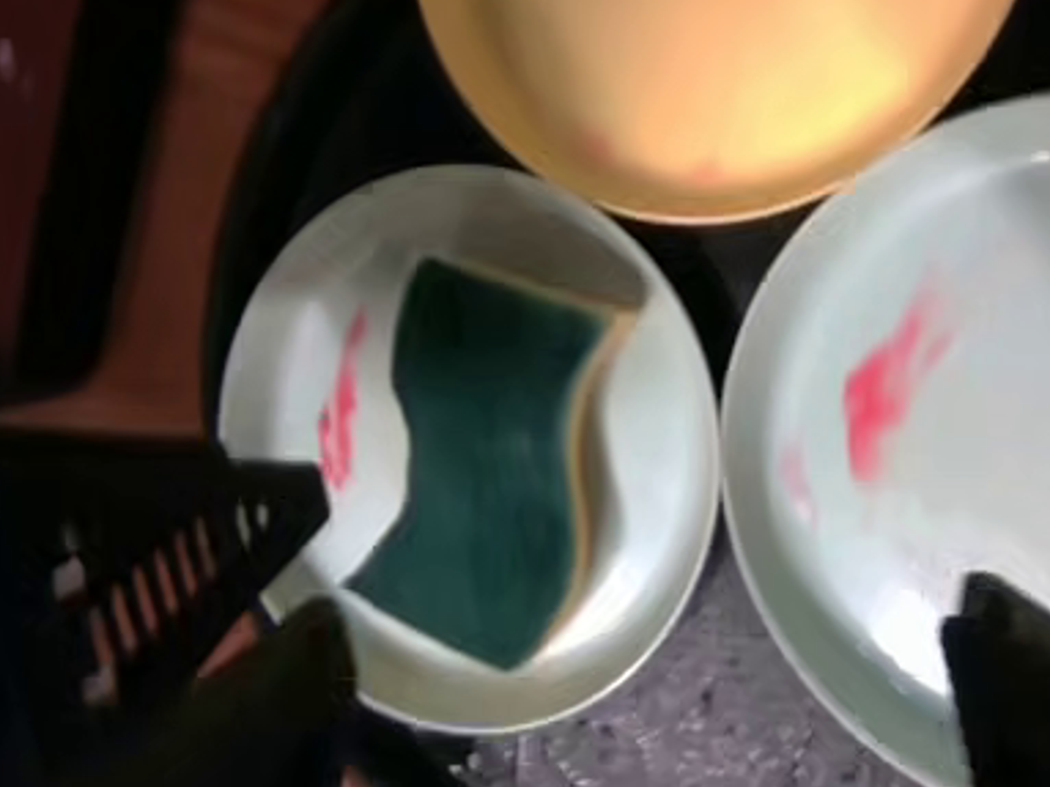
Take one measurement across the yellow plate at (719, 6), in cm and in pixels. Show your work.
Real size ≈ 16.8 cm
Edges: (431, 32), (996, 32)
Apparent size = 996 − 431 = 565 px
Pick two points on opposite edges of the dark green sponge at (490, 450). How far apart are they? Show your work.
Real size ≈ 11.3 cm
Edges: (454, 648), (521, 284)
Apparent size = √((521 − 454)² + (648 − 284)²) = 370 px
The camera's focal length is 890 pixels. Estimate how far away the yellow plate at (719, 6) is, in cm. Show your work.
Distance from the camera = focal length × real size ÷ apparent size = 890 × 16.8 ÷ 565 = 26.5 cm
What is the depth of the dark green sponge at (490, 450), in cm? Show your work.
Distance from the camera = focal length × real size ÷ apparent size = 890 × 11.3 ÷ 370 = 27.2 cm
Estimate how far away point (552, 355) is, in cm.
26.6
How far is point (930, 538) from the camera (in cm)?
25.2
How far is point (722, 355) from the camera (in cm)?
27.9
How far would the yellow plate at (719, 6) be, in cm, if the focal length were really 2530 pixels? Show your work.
Distance from the camera = focal length × real size ÷ apparent size = 2530 × 16.8 ÷ 565 = 75.2 cm
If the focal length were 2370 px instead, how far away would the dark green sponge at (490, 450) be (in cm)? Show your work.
Distance from the camera = focal length × real size ÷ apparent size = 2370 × 11.3 ÷ 370 = 72.4 cm
